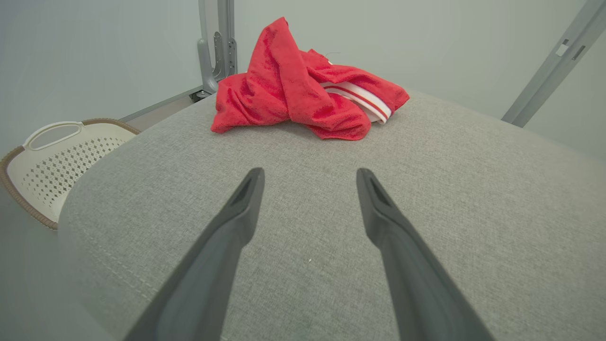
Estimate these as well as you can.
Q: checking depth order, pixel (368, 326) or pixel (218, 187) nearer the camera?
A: pixel (368, 326)
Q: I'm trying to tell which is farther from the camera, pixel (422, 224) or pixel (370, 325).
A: pixel (422, 224)
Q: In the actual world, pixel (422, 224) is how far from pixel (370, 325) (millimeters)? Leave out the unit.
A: 93
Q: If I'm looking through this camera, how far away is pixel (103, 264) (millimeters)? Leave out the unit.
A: 162
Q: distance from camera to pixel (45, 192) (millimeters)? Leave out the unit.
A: 494
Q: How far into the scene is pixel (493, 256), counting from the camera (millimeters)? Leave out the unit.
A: 182
